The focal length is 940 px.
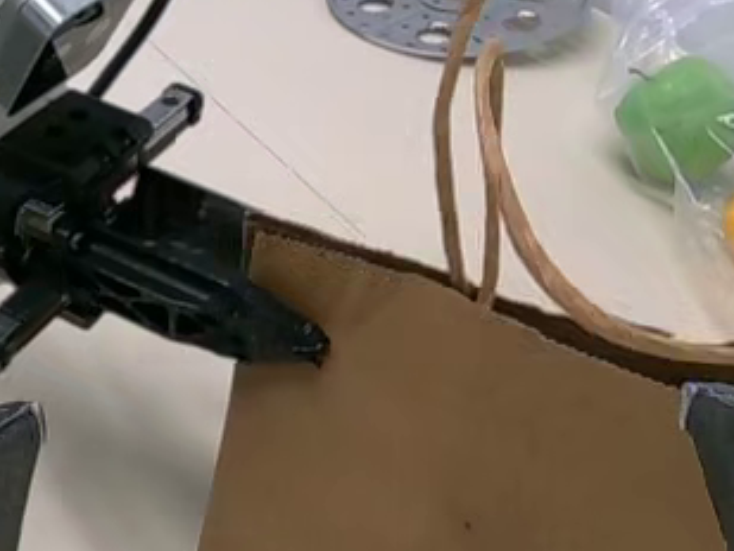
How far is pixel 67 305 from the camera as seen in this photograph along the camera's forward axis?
0.262 m

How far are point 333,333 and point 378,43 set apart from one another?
0.510m

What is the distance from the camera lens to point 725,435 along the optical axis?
0.100 metres

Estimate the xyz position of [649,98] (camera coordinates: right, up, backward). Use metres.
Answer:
(0.164, 0.103, -0.570)

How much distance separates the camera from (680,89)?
1.861ft

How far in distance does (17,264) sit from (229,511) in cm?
9.4

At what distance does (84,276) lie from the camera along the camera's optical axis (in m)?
0.253

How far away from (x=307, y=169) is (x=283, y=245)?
0.328m

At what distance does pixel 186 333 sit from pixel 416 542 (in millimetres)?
83

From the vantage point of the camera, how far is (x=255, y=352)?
0.765ft

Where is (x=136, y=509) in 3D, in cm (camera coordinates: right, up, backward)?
(-8.8, -8.9, -34.5)

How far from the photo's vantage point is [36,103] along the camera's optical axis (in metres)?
0.254

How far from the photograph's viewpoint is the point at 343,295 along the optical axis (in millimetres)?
228

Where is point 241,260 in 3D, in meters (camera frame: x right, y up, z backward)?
(-0.033, 0.004, -0.242)

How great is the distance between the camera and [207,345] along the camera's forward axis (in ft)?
0.791

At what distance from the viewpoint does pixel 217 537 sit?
27.1cm
